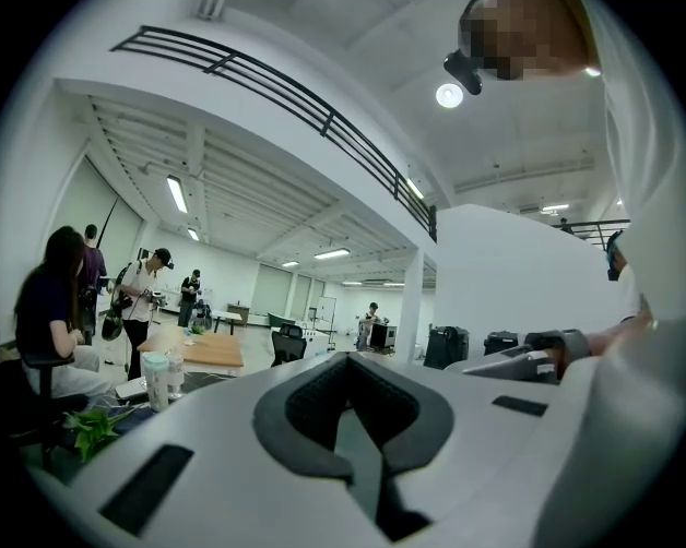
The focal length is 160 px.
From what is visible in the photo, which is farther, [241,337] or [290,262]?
[290,262]

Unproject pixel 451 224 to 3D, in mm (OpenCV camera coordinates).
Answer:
(2516, -1158, 3332)

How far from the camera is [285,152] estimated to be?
1247 mm

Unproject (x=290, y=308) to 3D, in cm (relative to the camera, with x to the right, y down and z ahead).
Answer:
(-196.5, 127.8, 591.8)

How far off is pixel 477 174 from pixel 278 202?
262.55 inches

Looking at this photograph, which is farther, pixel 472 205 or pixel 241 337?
pixel 241 337

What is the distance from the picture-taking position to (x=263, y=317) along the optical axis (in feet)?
19.160

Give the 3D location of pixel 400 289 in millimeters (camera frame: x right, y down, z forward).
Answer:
(1953, 543, 5435)

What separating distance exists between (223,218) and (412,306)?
4.562 meters

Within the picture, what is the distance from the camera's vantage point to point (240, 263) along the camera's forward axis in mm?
5512

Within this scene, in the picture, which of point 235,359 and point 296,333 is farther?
point 296,333

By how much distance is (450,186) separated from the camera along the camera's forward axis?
5.054m

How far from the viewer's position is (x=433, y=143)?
12.753 ft

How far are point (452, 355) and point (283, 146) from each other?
9.666 ft

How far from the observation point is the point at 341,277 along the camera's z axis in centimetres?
597.4

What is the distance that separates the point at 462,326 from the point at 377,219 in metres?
2.677

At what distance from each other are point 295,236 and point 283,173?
1651 mm

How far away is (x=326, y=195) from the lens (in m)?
2.223

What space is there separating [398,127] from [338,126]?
198.6 cm

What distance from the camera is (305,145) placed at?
1349mm

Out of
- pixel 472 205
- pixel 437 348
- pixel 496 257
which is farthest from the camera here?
pixel 472 205

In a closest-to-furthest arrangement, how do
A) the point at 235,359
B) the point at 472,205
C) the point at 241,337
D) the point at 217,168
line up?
1. the point at 235,359
2. the point at 217,168
3. the point at 472,205
4. the point at 241,337

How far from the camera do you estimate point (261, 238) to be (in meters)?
4.397
